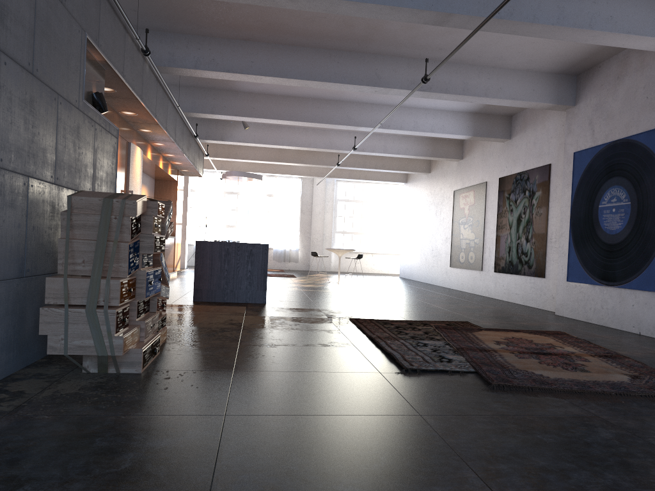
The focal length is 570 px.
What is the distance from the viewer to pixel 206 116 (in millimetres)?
11397

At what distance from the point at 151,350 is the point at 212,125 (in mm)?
10669

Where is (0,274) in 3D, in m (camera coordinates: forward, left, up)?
(3.54, 2.19, -0.10)

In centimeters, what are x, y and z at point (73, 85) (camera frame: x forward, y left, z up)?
(470, 231, 143)

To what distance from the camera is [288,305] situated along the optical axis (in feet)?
29.6

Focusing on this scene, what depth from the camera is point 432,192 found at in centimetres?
1763

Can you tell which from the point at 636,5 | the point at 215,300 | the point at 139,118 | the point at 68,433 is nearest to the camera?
the point at 68,433

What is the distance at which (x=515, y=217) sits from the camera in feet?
38.6

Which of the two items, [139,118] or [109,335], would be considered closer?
[109,335]

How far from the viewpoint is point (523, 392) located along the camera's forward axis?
3944 mm

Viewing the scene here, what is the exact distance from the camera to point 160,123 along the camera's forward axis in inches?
345

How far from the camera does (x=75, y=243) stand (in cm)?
392

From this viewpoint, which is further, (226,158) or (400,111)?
(226,158)

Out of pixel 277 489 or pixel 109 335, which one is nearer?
pixel 277 489

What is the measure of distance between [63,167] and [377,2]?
344 cm

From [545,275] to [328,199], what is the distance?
13.7 meters

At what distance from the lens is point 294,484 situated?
2.23 m

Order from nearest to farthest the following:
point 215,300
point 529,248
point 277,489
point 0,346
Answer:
point 277,489 → point 0,346 → point 215,300 → point 529,248

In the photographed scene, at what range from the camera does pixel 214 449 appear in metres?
2.56

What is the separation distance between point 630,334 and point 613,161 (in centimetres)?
251

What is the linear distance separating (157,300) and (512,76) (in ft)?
22.5

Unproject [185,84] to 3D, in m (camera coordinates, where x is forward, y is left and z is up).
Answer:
(10.91, 3.21, 3.35)

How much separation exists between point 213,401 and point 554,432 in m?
1.93
